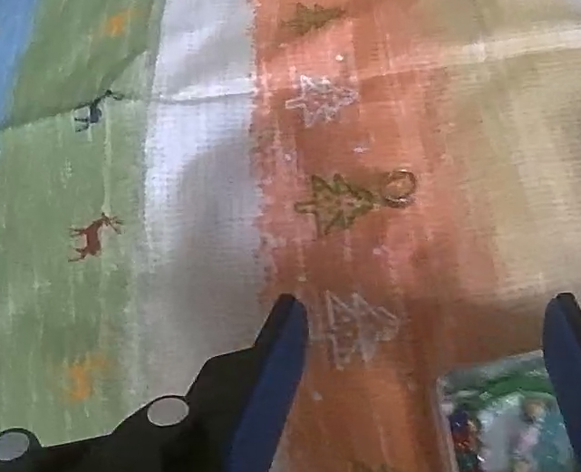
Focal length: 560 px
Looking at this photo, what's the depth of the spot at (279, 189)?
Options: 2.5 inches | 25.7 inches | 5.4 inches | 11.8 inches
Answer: 11.8 inches
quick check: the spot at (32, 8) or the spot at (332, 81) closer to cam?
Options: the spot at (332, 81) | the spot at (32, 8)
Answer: the spot at (332, 81)
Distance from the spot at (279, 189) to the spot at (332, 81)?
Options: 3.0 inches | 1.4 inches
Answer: 3.0 inches
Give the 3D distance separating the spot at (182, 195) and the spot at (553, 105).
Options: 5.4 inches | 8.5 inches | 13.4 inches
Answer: 8.5 inches
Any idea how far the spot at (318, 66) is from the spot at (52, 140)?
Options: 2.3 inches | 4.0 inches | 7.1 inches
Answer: 7.1 inches
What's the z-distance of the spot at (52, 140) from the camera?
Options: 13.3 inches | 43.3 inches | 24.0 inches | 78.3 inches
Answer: 13.3 inches
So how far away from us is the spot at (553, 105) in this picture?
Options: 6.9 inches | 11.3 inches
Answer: 11.3 inches
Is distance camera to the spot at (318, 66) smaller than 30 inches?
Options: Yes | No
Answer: Yes
